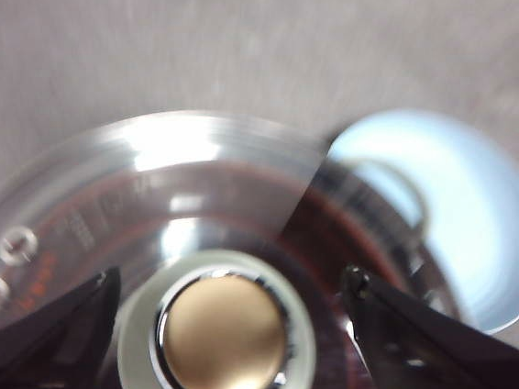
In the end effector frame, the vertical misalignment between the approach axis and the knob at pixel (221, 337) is 0.016 metres down.
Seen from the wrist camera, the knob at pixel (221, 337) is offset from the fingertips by 0.003 metres to the left.
